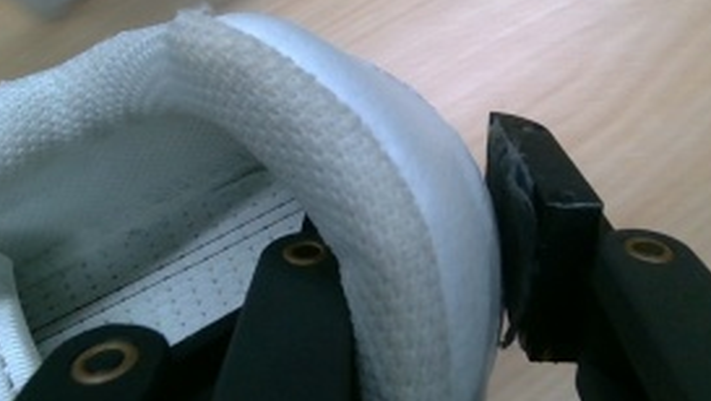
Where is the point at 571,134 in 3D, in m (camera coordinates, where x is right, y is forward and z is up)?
(0.072, 0.183, 0.022)

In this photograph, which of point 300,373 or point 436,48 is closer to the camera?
point 300,373

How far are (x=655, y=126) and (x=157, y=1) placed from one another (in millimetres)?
175

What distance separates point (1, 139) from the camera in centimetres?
9.3

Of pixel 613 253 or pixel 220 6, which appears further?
pixel 220 6

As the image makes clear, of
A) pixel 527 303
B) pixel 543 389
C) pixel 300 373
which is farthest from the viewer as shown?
pixel 543 389

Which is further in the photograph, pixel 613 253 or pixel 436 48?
pixel 436 48

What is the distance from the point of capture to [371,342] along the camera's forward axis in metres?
0.069

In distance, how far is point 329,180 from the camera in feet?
0.232

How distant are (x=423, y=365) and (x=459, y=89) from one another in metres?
0.134

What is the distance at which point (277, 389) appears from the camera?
58 mm

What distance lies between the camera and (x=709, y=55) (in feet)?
0.601

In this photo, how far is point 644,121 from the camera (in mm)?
182

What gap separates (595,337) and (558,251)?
0.013 metres

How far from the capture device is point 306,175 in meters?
0.072

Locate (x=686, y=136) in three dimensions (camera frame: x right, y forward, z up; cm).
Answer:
(11.0, 18.1, 2.1)

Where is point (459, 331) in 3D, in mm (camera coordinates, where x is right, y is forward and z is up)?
(13, 73, -17)

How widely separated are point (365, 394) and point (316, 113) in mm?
35

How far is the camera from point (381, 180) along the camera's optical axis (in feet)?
0.229

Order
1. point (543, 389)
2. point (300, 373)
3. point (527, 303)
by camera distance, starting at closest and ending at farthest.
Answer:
point (300, 373)
point (527, 303)
point (543, 389)

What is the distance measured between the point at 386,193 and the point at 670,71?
0.525 ft

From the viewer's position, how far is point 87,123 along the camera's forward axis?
91 mm

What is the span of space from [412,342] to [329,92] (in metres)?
0.033
